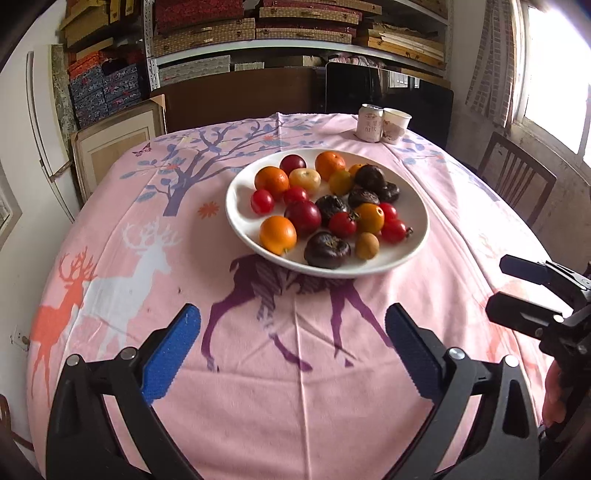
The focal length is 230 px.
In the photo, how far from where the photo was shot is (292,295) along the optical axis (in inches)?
8.42

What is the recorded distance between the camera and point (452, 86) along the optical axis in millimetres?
1029

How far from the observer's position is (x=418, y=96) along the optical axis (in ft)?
3.43

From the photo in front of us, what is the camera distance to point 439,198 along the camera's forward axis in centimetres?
33.5

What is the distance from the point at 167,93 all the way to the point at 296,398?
1342mm

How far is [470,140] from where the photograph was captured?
42.83 inches

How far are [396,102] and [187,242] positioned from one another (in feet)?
4.55

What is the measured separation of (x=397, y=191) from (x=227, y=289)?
255 mm

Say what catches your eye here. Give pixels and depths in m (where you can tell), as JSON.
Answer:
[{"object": "red tomato", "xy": [262, 202], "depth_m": 0.266}, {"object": "white plate", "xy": [240, 225], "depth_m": 0.243}, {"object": "drink can", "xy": [370, 118], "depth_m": 0.460}, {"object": "wooden chair", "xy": [517, 184]}, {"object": "dark purple fruit", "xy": [370, 177], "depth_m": 0.286}, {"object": "paper cup", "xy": [396, 125], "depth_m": 0.463}]

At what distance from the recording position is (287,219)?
22.7 cm

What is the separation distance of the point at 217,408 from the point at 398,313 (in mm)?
150

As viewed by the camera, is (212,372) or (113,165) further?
(113,165)

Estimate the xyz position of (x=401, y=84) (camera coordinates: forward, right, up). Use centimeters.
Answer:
(99.1, 65.2, 94.7)

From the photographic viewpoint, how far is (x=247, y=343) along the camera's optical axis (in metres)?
0.18

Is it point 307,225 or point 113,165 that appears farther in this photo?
point 113,165

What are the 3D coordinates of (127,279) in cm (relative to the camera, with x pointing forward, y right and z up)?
(21.2, -19.2, -4.2)

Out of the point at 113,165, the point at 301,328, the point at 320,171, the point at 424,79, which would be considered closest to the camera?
the point at 301,328

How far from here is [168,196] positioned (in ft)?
1.07
